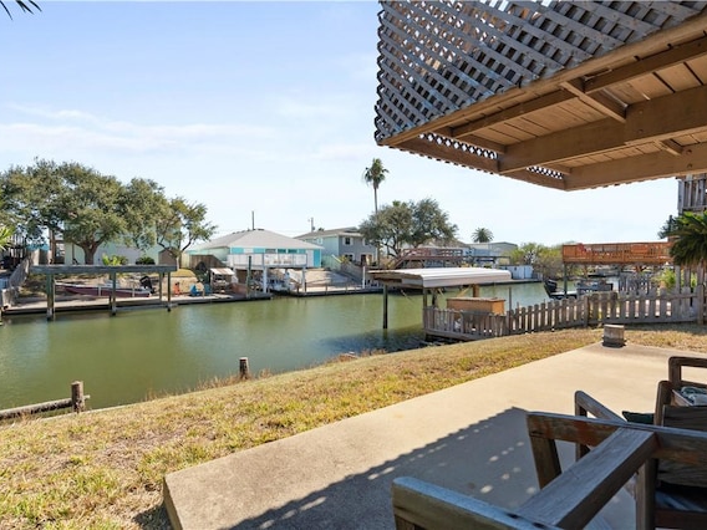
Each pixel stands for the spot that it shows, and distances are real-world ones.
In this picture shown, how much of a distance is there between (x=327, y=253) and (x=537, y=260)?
24578 millimetres

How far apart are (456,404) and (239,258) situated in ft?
95.4

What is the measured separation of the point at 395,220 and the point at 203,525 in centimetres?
4082

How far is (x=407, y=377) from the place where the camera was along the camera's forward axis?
16.6ft

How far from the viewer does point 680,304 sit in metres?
8.92

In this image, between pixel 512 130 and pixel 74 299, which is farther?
pixel 74 299

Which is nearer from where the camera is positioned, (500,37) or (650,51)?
(650,51)

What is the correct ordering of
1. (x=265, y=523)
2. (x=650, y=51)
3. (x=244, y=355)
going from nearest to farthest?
(x=650, y=51) < (x=265, y=523) < (x=244, y=355)

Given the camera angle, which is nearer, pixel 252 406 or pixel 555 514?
pixel 555 514

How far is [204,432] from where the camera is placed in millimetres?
3451

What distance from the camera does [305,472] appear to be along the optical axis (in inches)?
102

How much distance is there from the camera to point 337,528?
2045mm

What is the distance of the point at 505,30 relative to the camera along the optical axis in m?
2.18

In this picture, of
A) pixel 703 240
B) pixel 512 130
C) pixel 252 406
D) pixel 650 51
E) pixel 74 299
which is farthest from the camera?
pixel 74 299

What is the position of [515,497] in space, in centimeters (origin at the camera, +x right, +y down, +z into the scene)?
(92, 132, 228)

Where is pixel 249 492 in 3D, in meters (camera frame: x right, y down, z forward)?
(-0.62, 1.36, 2.36)

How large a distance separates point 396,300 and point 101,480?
2521 cm

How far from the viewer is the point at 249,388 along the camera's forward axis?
5351mm

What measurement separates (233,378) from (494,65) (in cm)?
745

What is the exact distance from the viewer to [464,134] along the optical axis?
307 cm

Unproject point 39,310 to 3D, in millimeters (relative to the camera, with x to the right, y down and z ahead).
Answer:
(-16053, 2326, 19889)

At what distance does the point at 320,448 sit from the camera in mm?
2940

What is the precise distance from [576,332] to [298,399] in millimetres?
6625
